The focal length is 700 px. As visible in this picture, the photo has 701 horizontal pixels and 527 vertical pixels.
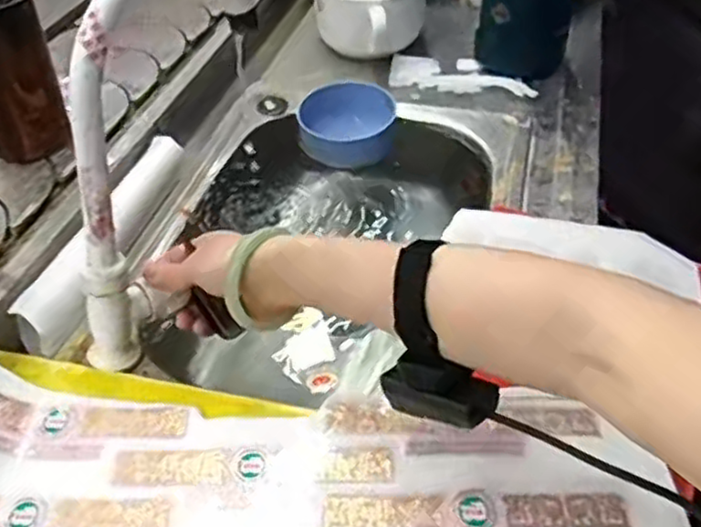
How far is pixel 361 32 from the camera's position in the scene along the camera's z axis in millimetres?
895

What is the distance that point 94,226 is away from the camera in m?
0.486

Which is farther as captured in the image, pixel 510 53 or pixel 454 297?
pixel 510 53

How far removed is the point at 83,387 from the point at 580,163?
0.530m

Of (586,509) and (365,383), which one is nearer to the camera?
(586,509)

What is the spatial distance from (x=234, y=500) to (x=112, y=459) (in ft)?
0.301

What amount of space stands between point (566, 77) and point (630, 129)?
3.998ft

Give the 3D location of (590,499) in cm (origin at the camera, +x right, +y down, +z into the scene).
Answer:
(15.3, 15.0, 45.7)

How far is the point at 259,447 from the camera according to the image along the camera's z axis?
0.492 m

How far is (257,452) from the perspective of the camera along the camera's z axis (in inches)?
19.27

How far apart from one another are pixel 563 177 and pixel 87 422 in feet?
1.670

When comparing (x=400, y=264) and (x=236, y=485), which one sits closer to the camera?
(x=400, y=264)

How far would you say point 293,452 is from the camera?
0.489 m

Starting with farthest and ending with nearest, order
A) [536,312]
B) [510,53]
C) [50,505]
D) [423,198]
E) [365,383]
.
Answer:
1. [510,53]
2. [423,198]
3. [365,383]
4. [50,505]
5. [536,312]

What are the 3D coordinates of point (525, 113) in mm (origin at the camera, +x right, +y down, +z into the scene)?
(202, -173, 814)

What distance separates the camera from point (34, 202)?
67.5 centimetres

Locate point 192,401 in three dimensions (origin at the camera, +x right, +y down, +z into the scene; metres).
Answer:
(-0.117, 0.102, 0.521)

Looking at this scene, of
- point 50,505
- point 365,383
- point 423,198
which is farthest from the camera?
point 423,198

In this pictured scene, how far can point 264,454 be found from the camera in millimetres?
488

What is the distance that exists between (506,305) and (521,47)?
1.936 ft

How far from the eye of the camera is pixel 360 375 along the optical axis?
58.7 cm

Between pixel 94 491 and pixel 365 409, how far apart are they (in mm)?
191

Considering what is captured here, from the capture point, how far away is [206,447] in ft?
1.613
